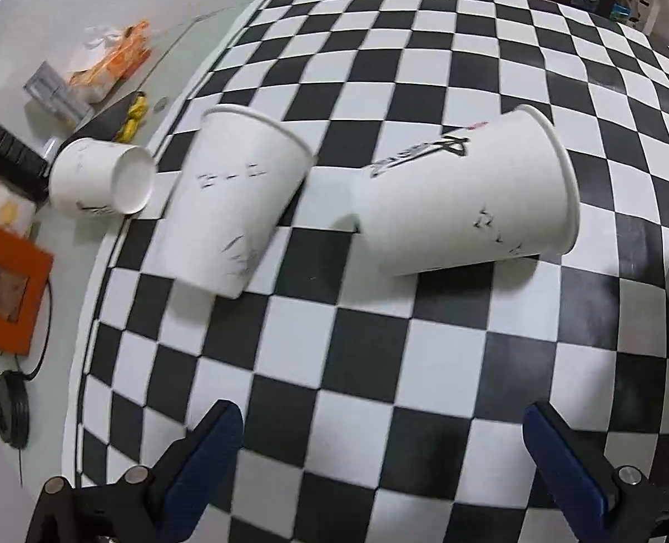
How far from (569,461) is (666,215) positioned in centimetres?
19.2

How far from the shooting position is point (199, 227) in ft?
0.493

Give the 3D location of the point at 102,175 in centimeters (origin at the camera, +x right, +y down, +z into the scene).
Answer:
(-17.2, -7.3, 20.2)

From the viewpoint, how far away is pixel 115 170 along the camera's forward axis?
0.203 metres

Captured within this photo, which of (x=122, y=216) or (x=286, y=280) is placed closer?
(x=286, y=280)

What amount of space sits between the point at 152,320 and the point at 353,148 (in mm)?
172

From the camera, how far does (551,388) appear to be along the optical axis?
13.3 cm

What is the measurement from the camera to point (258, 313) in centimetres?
18.6

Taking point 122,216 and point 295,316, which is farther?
point 122,216

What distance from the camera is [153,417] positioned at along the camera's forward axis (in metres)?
0.182

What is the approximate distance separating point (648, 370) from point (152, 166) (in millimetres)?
365

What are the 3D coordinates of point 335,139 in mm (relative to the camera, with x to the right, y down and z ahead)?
(-1, -87, 215)

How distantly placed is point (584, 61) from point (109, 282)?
1.434 feet

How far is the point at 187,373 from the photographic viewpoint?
18.5cm

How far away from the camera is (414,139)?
0.200 metres

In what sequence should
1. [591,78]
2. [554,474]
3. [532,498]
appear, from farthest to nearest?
[591,78]
[532,498]
[554,474]

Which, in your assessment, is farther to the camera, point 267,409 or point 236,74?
point 236,74

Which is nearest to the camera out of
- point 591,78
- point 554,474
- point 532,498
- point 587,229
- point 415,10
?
point 554,474

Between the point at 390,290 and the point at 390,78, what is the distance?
165mm

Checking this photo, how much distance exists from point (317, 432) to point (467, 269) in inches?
4.42

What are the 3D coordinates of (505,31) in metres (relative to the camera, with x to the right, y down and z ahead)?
(0.143, -0.225, 0.226)

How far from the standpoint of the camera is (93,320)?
0.734 ft

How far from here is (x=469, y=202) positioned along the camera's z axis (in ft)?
0.390
